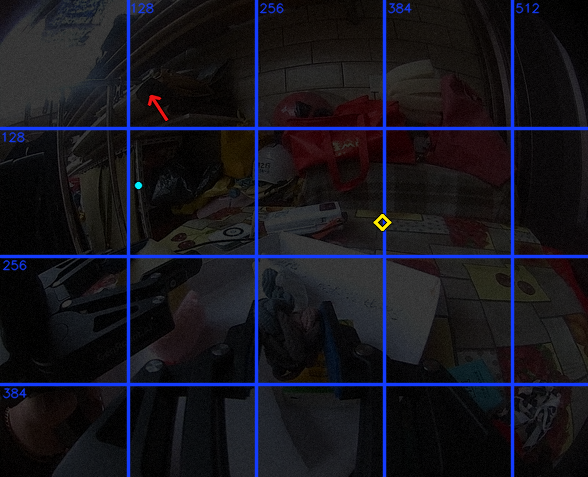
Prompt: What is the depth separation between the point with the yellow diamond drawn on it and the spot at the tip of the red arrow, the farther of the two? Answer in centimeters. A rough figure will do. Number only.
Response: 8

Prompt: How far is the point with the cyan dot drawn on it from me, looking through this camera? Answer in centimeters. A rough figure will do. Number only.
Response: 86

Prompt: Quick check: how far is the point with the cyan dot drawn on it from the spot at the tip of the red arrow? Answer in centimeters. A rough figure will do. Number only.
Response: 45

